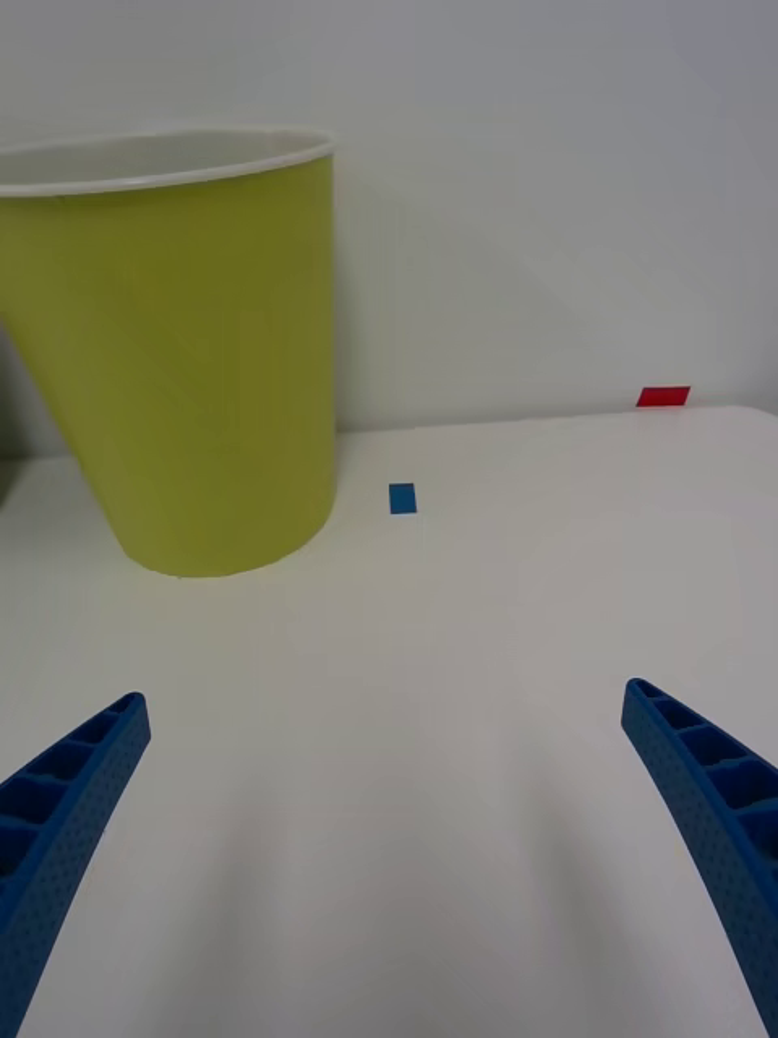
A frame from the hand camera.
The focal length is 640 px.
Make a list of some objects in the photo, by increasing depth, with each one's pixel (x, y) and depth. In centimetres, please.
- yellow-green paper cup: [167, 297]; 28.5 cm
- blue square sticker: [401, 495]; 47.0 cm

